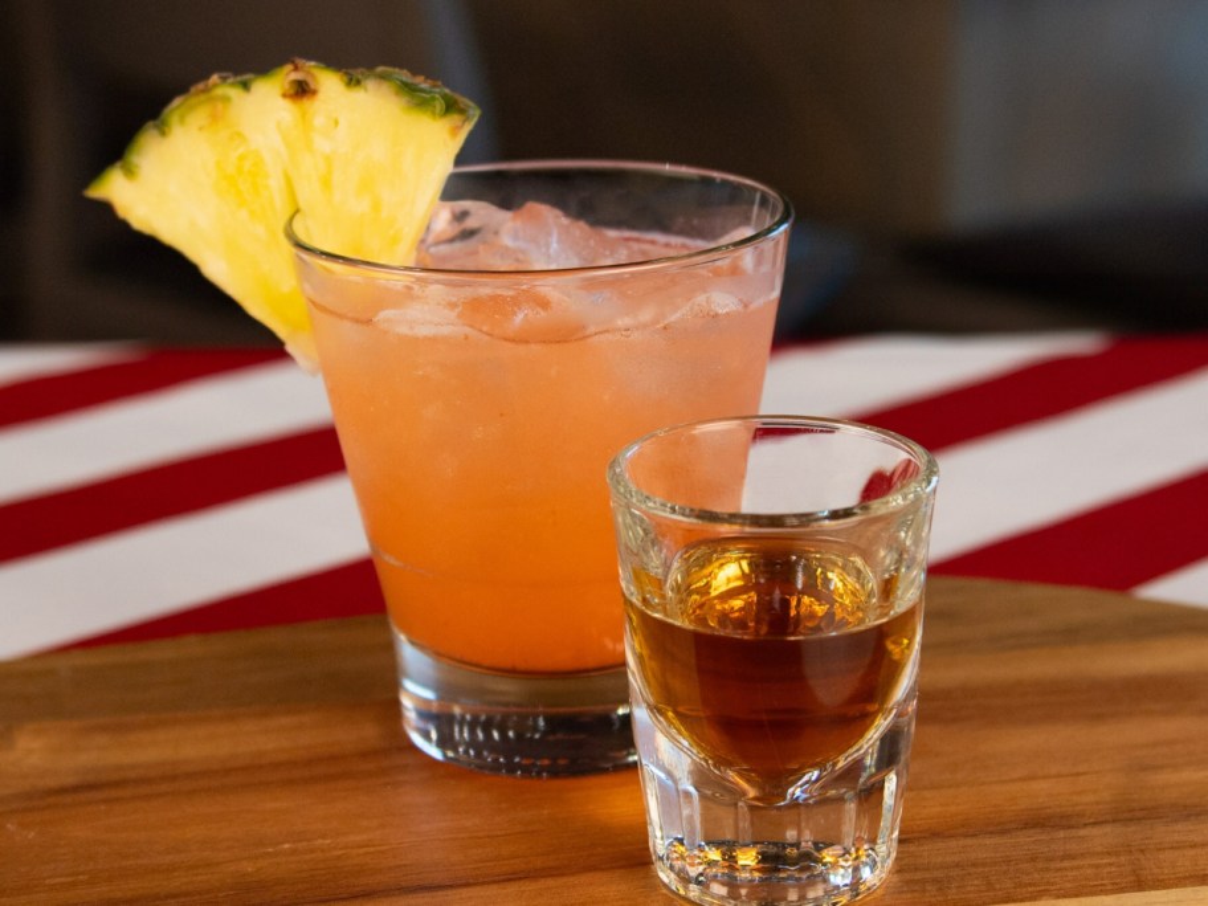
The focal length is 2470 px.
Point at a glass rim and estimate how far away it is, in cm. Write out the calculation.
Pixel: (590, 269)
Edge pixels: (296, 249), (788, 201)
Size in pixels = sqrt((788 - 296)^2 + (249 - 201)^2) = 494 px
True size ≈ 8.7 cm
Distance = focal length * true size / size in pixels = 2470 * 8.7 / 494 = 43.5 cm
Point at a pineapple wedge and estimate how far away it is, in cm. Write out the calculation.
Pixel: (289, 168)
Edge pixels: (88, 195), (472, 126)
Size in pixels = sqrt((472 - 88)^2 + (195 - 126)^2) = 390 px
True size ≈ 6.9 cm
Distance = focal length * true size / size in pixels = 2470 * 6.9 / 390 = 43.7 cm
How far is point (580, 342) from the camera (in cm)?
41.7
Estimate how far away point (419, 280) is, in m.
0.41
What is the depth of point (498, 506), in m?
0.43
